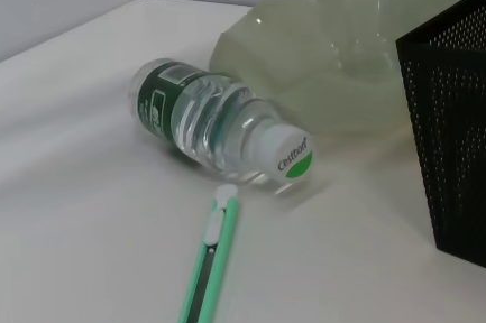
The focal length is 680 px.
teleop here, will the bottle fit between the pads at 10 centimeters open? (Y/N)
Y.
